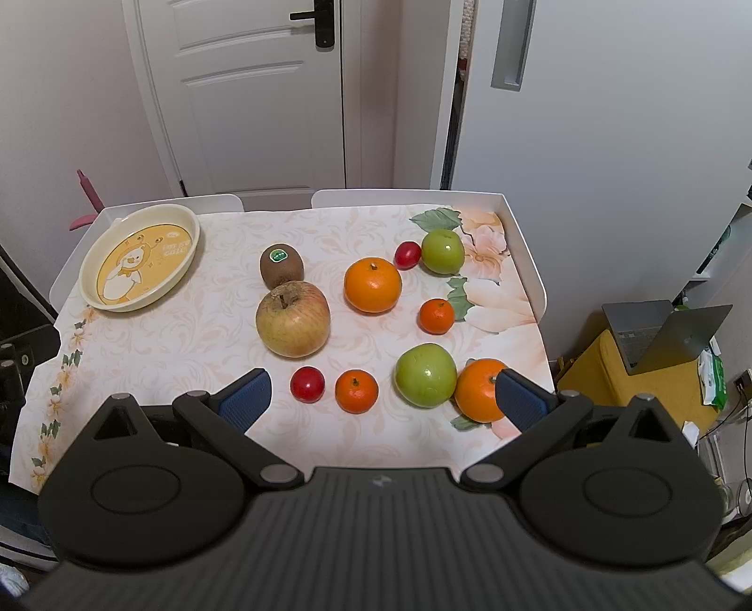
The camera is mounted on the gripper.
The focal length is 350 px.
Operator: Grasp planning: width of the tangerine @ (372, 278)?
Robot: I'd estimate 2 inches.
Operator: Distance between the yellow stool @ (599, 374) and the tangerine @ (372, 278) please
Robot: Straight line: 29 inches.
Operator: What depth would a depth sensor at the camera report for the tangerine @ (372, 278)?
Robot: It's about 14 inches away.
